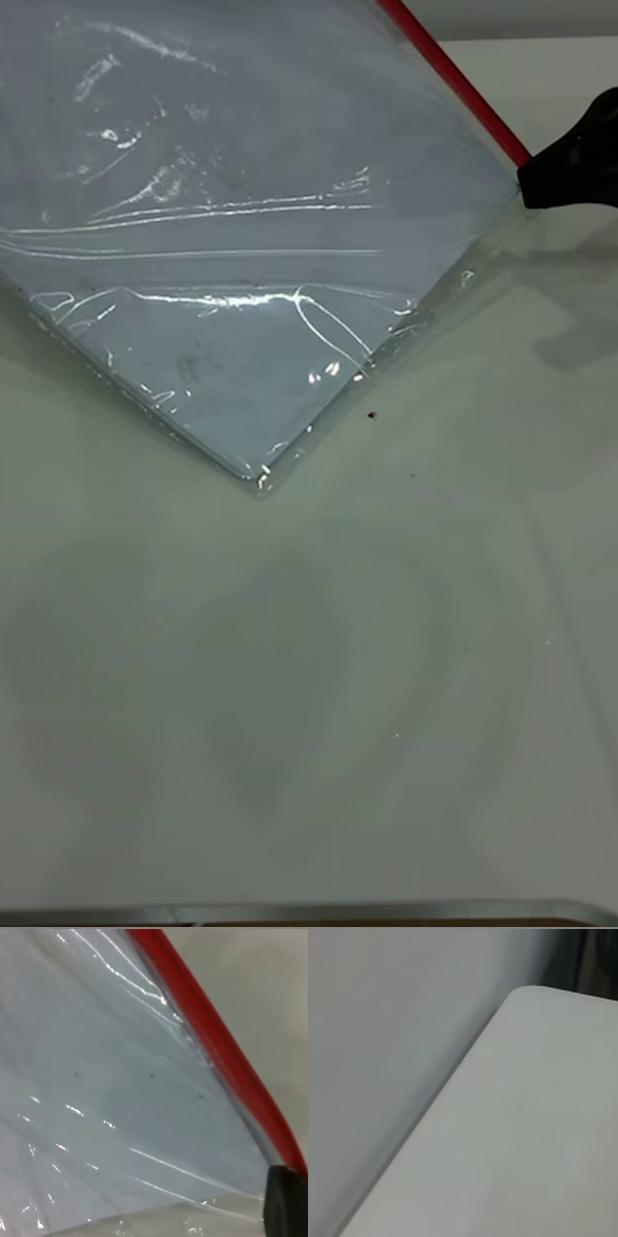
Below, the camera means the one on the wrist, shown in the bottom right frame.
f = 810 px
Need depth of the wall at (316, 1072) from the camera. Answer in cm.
43.2

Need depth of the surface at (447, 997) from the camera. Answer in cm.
59.9

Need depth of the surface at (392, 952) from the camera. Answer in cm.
49.2

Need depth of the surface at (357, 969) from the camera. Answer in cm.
45.1

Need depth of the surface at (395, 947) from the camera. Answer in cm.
49.5

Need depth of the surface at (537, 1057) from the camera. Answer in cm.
66.4

